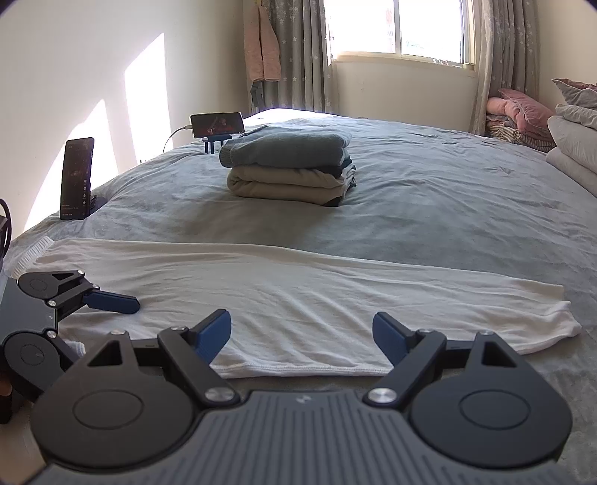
Operator: The bed at pixel [447, 194]: how much farther than the white garment at pixel [298, 291]?
(1) 0.140 metres
(2) 0.278 metres
(3) 0.197 metres
(4) 0.099 metres
Robot: (3)
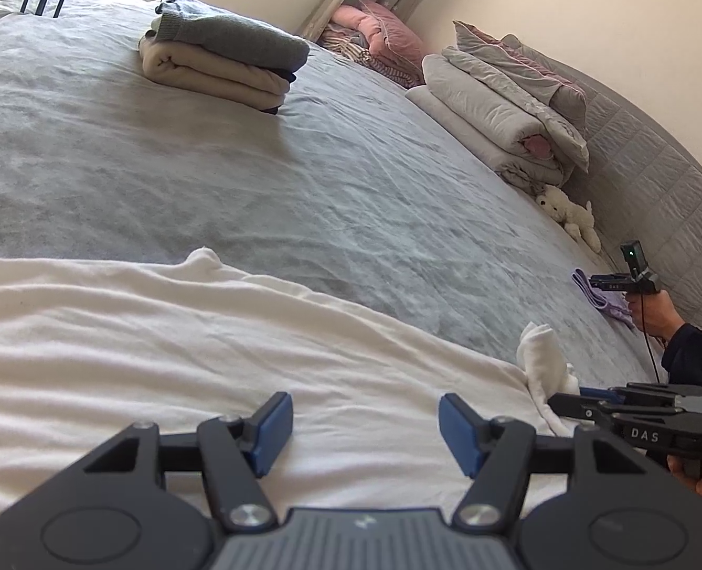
Operator: The soft toy at pixel [572, 215]: how much farther than the spot at [230, 24]?
(1) 0.137 metres
(2) 0.480 metres
(3) 0.256 metres
(4) 0.900 metres
Robot: (4)
